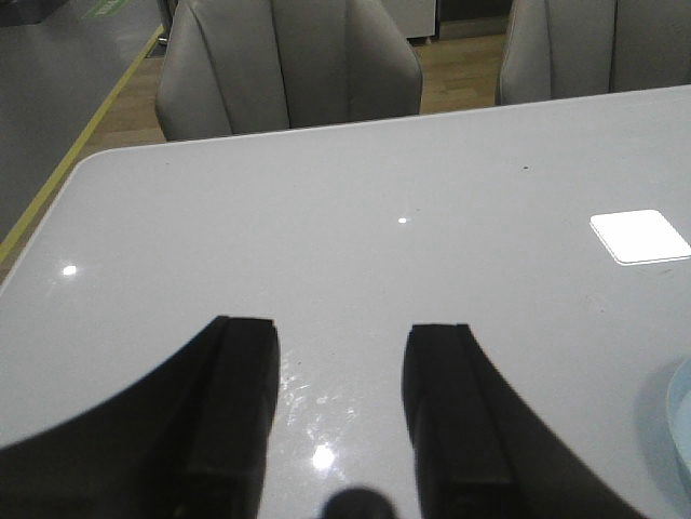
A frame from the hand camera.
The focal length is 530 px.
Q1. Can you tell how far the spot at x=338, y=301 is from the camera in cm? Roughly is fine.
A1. Its depth is about 53 cm.

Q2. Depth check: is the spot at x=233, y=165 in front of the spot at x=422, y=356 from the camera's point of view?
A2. no

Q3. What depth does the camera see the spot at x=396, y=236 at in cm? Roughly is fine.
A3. I'd estimate 60 cm.

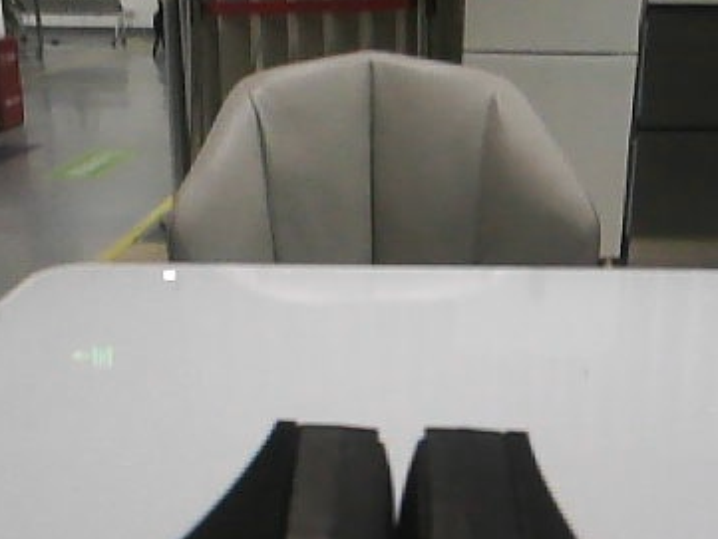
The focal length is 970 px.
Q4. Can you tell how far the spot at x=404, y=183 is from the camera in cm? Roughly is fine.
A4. Its depth is about 119 cm.

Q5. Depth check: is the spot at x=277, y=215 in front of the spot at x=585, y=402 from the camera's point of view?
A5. no

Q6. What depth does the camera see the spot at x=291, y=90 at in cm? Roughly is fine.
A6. I'd estimate 120 cm.

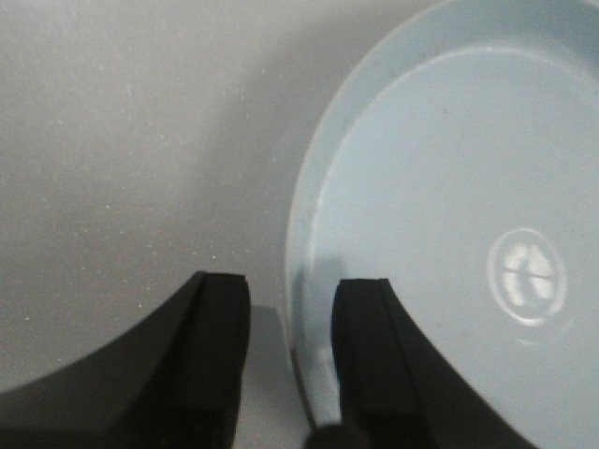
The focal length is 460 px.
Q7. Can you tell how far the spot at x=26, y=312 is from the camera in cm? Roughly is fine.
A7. Its depth is about 14 cm.

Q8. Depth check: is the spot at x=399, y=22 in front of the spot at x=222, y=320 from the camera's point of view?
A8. no

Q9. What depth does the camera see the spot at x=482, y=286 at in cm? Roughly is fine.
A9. I'd estimate 16 cm.

